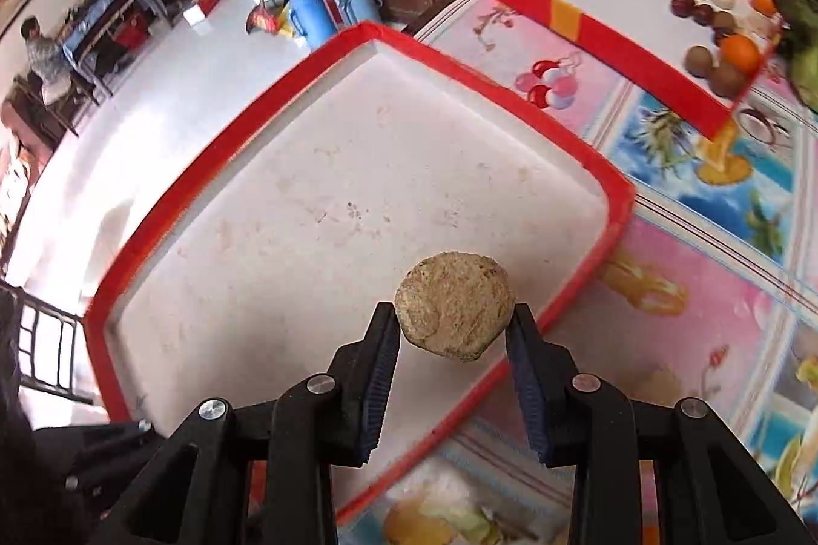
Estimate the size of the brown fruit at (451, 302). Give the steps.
True size ≈ 3.4 cm
Endpoints: (400, 285), (509, 321)
Apparent size = √((509 - 400)² + (321 - 285)²) = 115 px
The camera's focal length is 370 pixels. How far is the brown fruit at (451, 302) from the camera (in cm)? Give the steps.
Depth = focal length · true size / apparent size = 370 · 3.4 / 115 = 10.9 cm
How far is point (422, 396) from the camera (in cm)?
15.4
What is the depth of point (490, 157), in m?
0.200
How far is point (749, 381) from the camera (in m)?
0.129
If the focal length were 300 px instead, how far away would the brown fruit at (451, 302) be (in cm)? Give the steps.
Depth = focal length · true size / apparent size = 300 · 3.4 / 115 = 8.9 cm
